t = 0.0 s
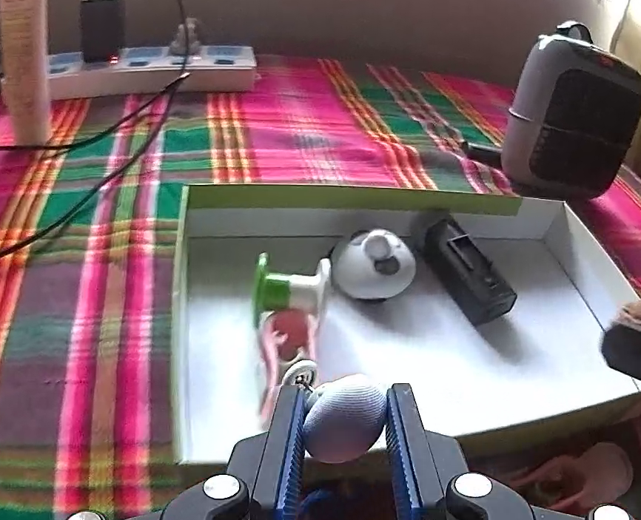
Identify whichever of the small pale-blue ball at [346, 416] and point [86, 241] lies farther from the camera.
Point [86, 241]
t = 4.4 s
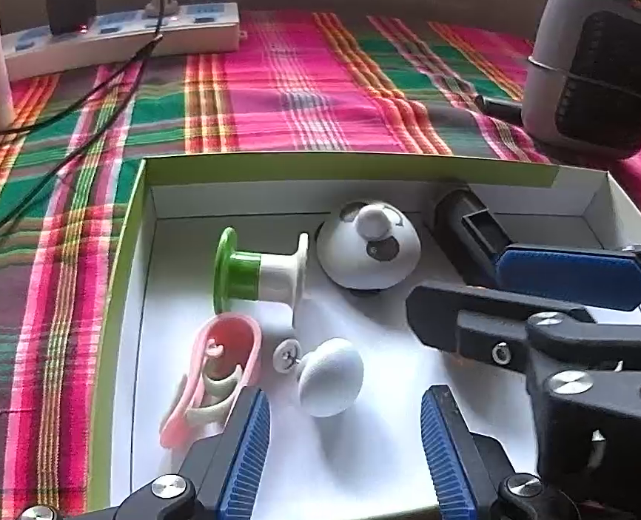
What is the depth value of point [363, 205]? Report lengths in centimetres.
19.0 centimeters
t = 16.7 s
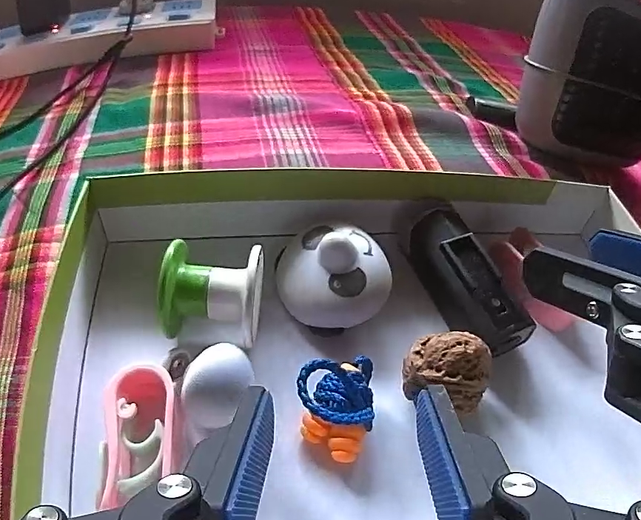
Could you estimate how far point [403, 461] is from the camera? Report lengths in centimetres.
13.4 centimeters
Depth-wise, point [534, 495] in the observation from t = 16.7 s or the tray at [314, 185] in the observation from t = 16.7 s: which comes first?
Point [534, 495] in the observation from t = 16.7 s
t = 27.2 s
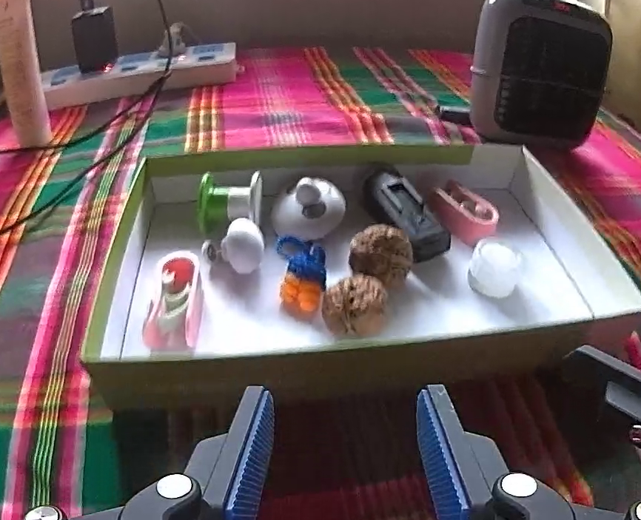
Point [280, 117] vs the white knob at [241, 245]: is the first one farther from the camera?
Yes
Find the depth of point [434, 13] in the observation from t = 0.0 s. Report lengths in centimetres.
56.7 centimeters
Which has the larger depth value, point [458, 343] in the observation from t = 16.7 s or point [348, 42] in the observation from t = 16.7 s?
Point [348, 42] in the observation from t = 16.7 s
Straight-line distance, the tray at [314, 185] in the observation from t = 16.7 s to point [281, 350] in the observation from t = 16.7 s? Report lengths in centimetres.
6.5 centimeters
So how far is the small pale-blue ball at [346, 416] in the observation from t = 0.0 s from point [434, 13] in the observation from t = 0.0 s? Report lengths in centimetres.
62.3 centimeters
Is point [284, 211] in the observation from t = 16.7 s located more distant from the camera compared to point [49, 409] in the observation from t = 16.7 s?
Yes
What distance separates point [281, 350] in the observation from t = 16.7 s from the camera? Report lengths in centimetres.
15.7 centimeters
